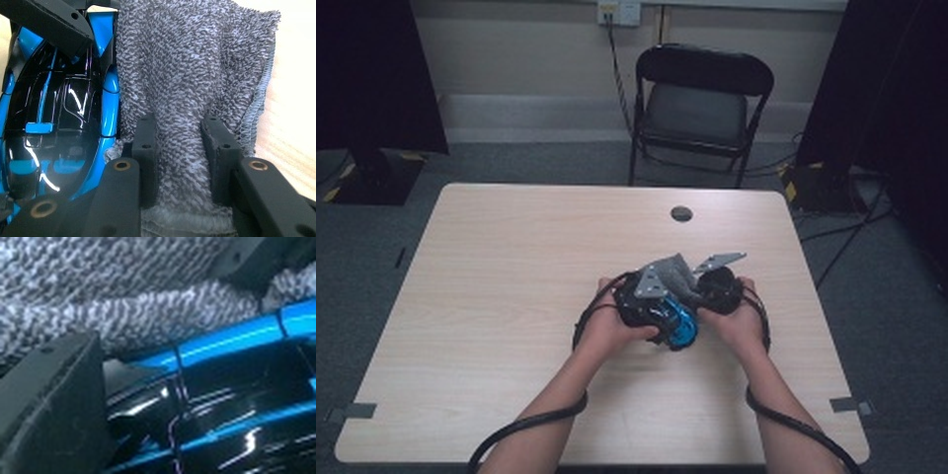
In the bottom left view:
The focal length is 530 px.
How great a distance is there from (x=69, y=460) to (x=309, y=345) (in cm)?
5.7

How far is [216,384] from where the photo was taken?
104 millimetres

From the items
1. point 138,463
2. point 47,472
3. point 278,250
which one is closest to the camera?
point 47,472

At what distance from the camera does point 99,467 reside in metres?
0.09

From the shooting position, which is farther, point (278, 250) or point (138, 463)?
point (278, 250)

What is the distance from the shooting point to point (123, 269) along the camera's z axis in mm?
127

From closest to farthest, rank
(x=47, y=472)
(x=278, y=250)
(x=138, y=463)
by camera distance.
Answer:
(x=47, y=472)
(x=138, y=463)
(x=278, y=250)

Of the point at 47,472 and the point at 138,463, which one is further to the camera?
the point at 138,463

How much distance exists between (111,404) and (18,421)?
40 mm

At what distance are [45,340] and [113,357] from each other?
0.02m

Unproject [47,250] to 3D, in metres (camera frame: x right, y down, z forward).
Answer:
(-0.024, -0.024, 0.124)

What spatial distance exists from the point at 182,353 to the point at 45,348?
39mm

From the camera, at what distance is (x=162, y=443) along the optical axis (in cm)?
9.9

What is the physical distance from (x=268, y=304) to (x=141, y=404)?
0.04 metres

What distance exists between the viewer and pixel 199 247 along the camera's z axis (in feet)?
0.42

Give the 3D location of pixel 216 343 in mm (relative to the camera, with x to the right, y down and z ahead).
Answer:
(14, -3, 120)

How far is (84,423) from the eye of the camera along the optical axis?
0.09 metres

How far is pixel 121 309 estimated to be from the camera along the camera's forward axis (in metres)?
0.12

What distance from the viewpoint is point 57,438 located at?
7.6 cm

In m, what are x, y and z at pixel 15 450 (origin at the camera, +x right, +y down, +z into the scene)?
(-0.016, 0.011, 0.065)

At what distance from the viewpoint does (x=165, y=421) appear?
10.0 cm
